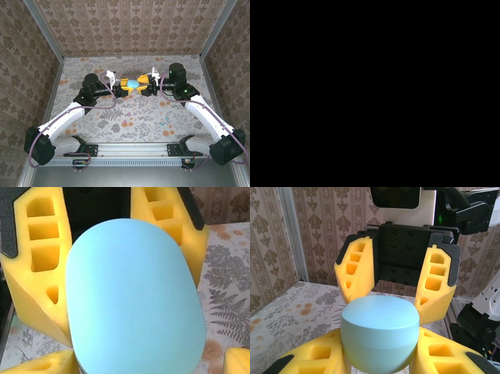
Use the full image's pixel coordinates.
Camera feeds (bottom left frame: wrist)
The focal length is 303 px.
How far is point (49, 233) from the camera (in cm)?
11.8
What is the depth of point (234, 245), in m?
0.694
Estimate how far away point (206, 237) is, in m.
0.125
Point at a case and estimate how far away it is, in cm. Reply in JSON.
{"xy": [135, 310], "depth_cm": 8.6}
